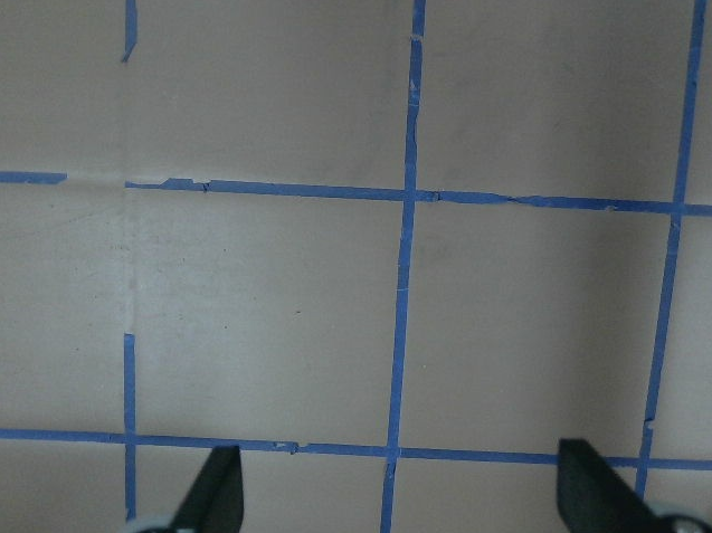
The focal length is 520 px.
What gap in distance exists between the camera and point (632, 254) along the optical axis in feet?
1.525

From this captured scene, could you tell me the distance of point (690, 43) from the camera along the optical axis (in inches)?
17.33

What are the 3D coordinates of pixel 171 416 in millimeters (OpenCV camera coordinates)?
(-173, 141, 488)

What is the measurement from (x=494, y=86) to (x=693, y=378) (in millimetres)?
326

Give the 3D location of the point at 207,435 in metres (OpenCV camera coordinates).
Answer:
(-0.140, 0.159, 0.490)

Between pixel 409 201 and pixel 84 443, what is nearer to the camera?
pixel 409 201

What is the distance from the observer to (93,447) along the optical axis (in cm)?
49.3

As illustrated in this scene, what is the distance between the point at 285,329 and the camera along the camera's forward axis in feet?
1.563

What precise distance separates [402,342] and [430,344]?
1.01 inches

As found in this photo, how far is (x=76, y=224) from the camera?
464 millimetres

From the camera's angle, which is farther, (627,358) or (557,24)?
(627,358)

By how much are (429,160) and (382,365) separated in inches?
7.52

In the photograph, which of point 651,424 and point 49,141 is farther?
point 651,424

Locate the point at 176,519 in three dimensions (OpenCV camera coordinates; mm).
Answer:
(-39, 55, 112)

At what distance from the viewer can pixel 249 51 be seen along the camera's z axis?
1.456 feet

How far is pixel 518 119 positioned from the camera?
1.476ft

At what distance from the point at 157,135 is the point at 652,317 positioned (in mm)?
472

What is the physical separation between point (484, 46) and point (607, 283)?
0.236 m

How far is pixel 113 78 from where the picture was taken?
0.447 meters

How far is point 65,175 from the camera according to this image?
45.9 centimetres

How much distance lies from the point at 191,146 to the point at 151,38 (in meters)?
0.096
